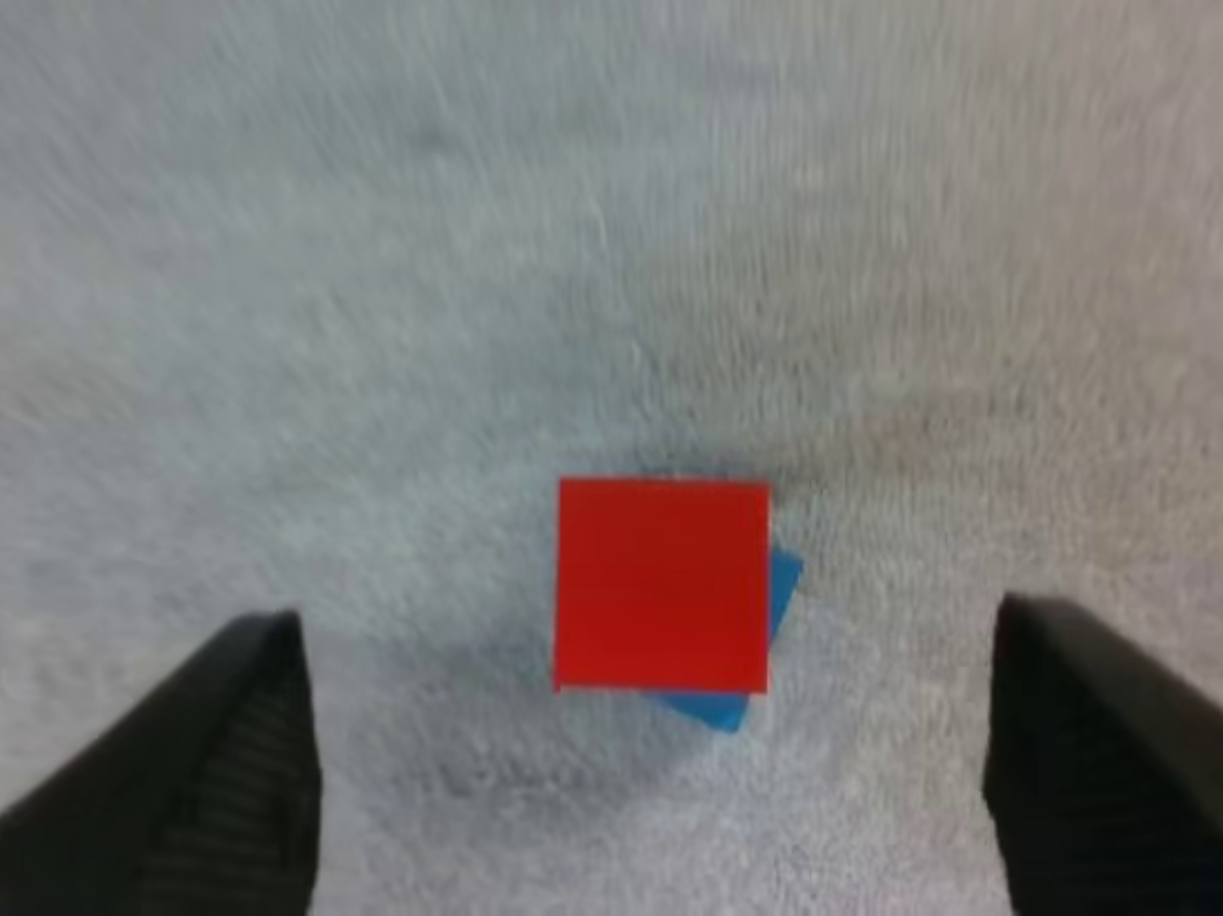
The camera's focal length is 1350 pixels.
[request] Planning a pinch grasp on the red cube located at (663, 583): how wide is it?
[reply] Looks like 3.9 cm.
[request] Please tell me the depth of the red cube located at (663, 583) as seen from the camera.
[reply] Its depth is about 24.9 cm.
